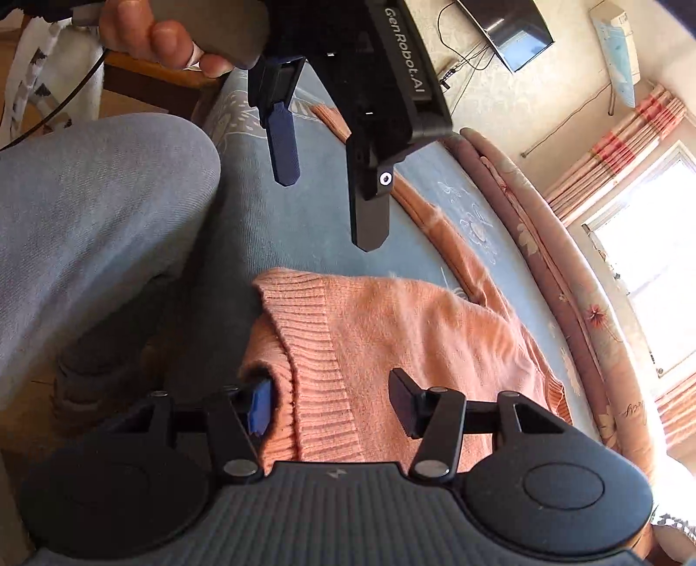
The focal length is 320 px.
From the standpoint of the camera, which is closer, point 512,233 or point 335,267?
point 335,267

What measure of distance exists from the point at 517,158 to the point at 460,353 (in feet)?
8.734

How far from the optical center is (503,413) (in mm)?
78

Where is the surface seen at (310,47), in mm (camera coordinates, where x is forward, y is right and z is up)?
(106, -11, 106)

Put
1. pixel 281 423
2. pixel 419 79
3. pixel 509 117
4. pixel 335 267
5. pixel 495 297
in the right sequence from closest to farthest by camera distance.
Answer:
pixel 419 79 → pixel 281 423 → pixel 335 267 → pixel 495 297 → pixel 509 117

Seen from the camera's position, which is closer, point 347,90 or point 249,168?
point 347,90

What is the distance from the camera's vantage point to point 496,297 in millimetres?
439

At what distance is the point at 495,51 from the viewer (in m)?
1.311

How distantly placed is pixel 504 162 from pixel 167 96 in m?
1.260

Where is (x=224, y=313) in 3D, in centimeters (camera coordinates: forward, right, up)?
(19.6, -7.1, -0.8)

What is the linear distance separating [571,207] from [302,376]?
2.743 metres

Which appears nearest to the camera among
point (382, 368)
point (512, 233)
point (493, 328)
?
point (382, 368)

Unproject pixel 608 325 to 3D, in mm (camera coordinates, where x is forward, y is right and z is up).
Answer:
(760, 859, -81)

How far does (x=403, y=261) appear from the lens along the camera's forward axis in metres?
0.353

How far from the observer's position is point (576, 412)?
57.0 centimetres

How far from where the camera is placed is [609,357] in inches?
28.86

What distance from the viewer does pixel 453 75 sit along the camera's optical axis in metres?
1.506

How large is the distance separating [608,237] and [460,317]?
2.718 meters

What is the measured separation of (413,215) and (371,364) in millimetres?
277

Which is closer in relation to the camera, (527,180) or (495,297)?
(495,297)

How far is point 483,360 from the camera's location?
0.344 metres

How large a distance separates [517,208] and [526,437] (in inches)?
49.58

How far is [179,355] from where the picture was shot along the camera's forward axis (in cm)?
19.1
